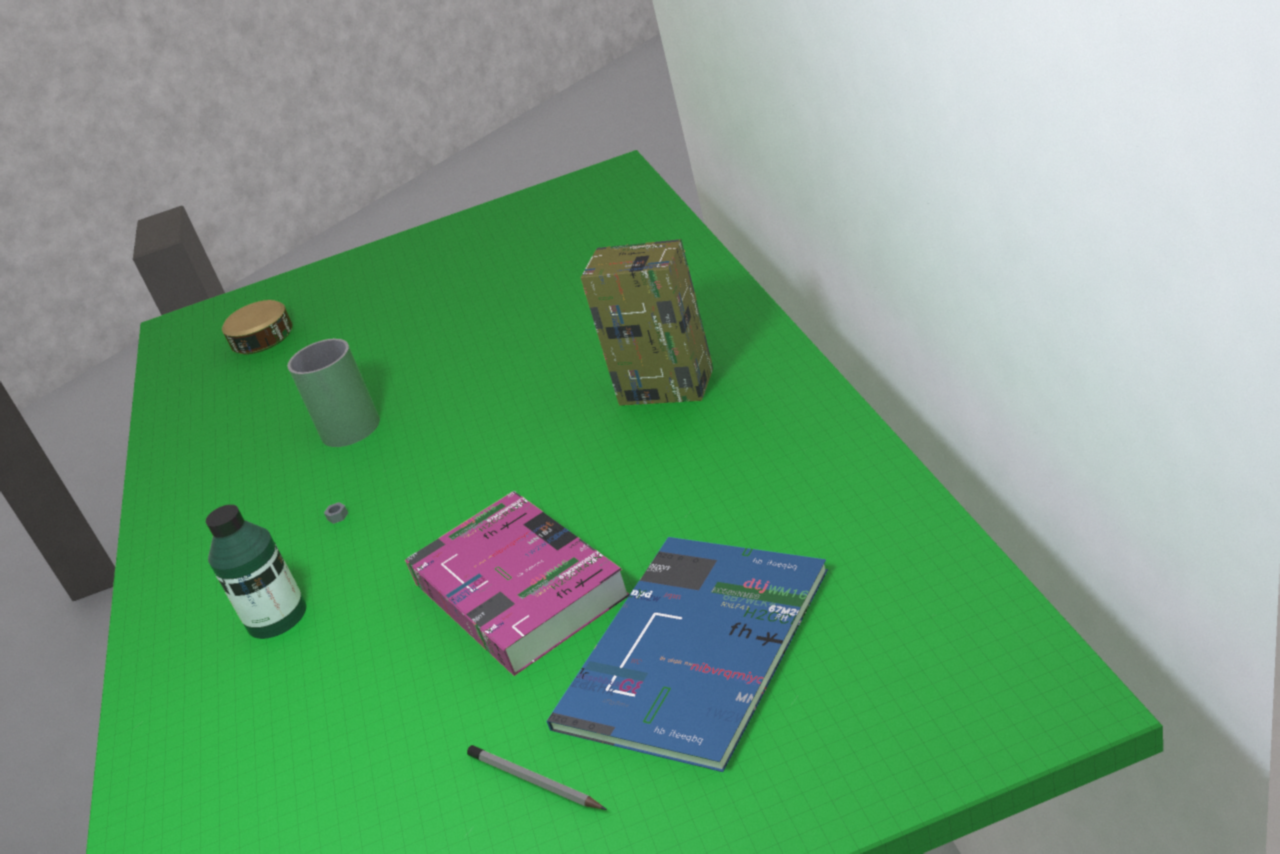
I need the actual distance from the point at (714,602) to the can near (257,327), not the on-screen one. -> 85.4 centimetres
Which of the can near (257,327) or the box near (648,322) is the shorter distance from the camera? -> The box
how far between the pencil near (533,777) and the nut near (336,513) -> 44.8 centimetres
